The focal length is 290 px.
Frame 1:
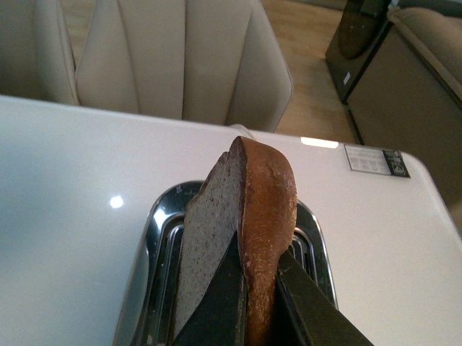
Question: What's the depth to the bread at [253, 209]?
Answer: Roughly 8.3cm.

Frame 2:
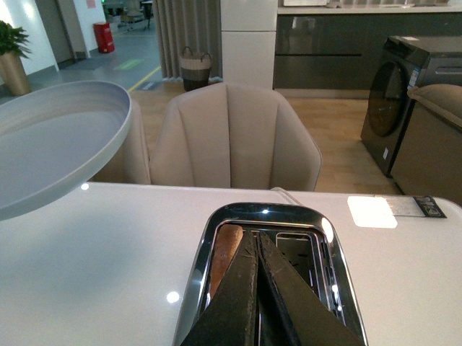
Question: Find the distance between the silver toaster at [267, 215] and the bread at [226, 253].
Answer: Roughly 8.3cm.

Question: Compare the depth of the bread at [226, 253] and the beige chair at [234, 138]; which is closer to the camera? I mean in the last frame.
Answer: The bread.

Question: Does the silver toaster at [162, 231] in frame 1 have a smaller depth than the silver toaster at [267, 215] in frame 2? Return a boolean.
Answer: True

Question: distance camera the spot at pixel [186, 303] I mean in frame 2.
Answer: Roughly 25.6cm.

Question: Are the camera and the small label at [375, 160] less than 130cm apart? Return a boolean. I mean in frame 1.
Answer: True

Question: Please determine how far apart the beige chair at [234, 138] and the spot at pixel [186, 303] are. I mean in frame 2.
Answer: Roughly 67.2cm.

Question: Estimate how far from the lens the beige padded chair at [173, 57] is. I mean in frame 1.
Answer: Roughly 68.8cm.

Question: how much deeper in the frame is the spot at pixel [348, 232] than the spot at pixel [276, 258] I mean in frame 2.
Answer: Roughly 51.1cm.

